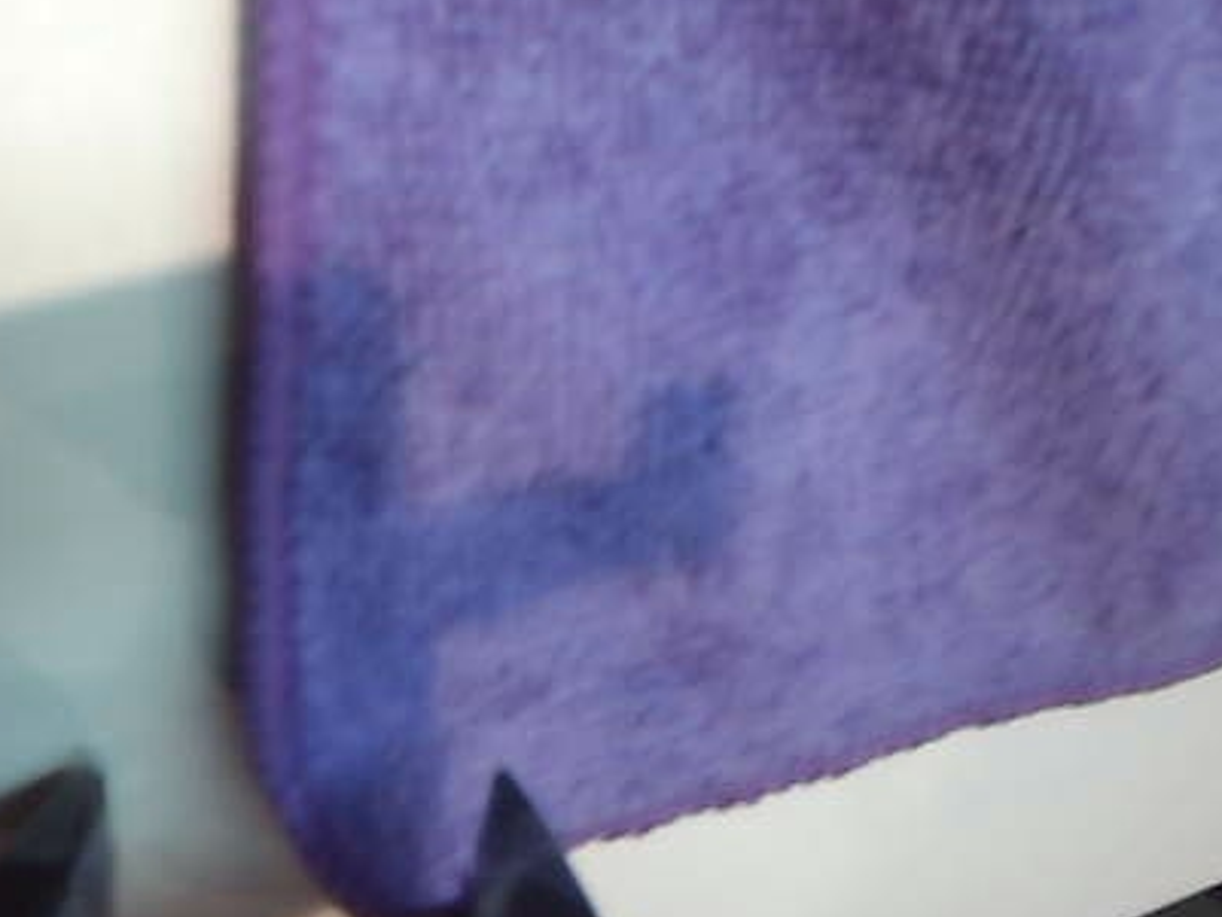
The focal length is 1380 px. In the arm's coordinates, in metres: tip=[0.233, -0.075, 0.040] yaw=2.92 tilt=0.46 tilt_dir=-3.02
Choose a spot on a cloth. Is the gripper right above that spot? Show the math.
Cloth: pixel (802, 147)
Where the gripper would land: (262, 759)
Offset right in the image ≈ 0.042 m
Offset up in the image ≈ 0.043 m
Image right, in the arm's axes = (cos(yaw), sin(yaw)) = (cos(2.92), sin(2.92)) = (-0.976, 0.220)
Image up, in the arm's axes = (-sin(yaw), cos(yaw)) = (-0.220, -0.976)
Move = offset right · image right + offset up · image up = 0.042 · (-0.976, 0.220) + 0.043 · (-0.220, -0.976) = (-0.050, -0.033) m
Goal = tip + move = (0.233, -0.075) + (-0.050, -0.033) = (0.183, -0.108) m
Length of the move = √((-0.050)² + (-0.033)²) = 0.060 m
Lined up (within 0.02 m)? 0.060 ≥ 0.02, so no
